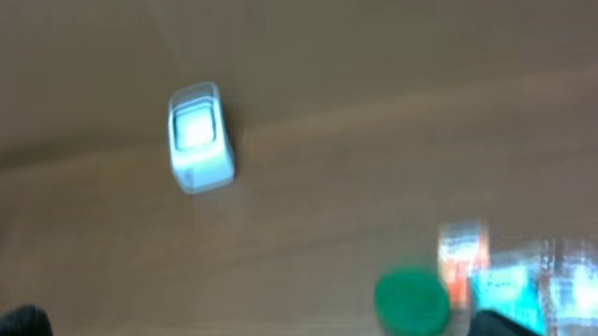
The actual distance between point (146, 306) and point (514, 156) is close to 51.2 cm.
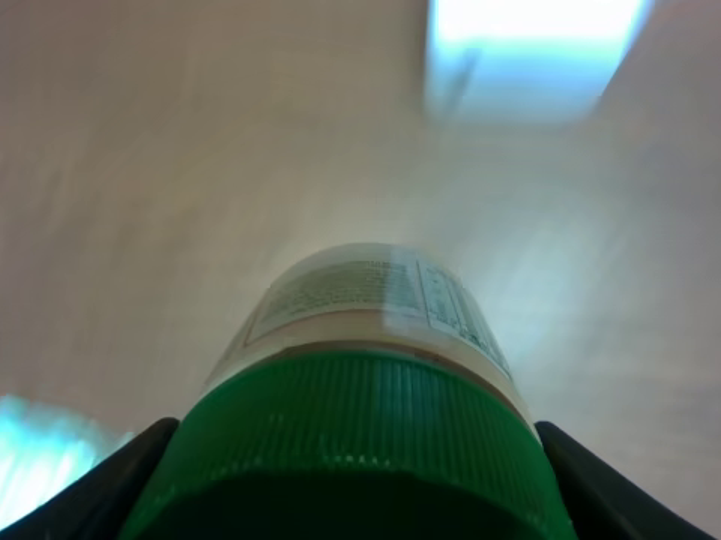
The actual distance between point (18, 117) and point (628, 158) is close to 36.7 cm.
